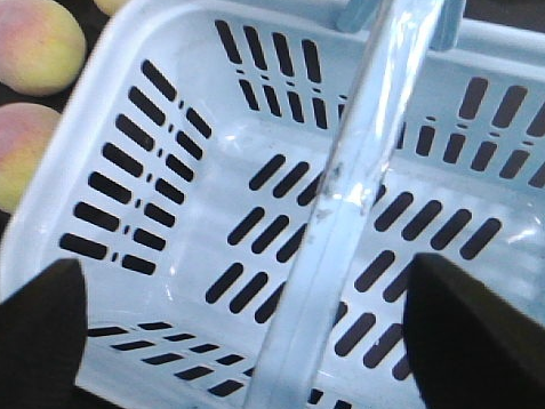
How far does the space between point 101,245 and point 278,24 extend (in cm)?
15.7

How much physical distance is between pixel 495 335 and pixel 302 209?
304mm

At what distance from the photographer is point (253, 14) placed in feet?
0.90

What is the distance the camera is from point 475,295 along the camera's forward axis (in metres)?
0.10

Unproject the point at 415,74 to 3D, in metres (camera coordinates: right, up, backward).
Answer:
(0.035, 0.032, -0.139)

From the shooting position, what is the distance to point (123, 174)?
1.027ft

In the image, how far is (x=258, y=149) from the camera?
0.41m

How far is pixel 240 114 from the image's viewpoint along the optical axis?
39.6 cm

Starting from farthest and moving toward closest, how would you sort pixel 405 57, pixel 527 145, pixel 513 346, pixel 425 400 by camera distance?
1. pixel 527 145
2. pixel 405 57
3. pixel 425 400
4. pixel 513 346

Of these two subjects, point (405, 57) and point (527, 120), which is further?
point (527, 120)

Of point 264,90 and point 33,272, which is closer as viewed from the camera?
point 33,272

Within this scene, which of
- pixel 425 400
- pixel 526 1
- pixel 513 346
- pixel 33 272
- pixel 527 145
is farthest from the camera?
pixel 526 1

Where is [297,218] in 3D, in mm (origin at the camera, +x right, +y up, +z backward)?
(17, -10, -391)

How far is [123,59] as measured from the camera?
11.19 inches

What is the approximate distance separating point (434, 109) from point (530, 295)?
0.444ft

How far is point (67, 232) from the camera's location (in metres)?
0.29

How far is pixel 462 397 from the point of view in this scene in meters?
0.10

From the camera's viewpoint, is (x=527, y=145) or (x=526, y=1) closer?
(x=527, y=145)

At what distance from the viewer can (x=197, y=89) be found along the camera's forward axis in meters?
0.34

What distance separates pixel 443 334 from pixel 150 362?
18.5 cm

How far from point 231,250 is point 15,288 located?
164 mm

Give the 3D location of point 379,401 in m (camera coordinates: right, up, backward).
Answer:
(0.063, -0.116, -0.354)

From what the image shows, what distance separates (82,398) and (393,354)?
184 mm
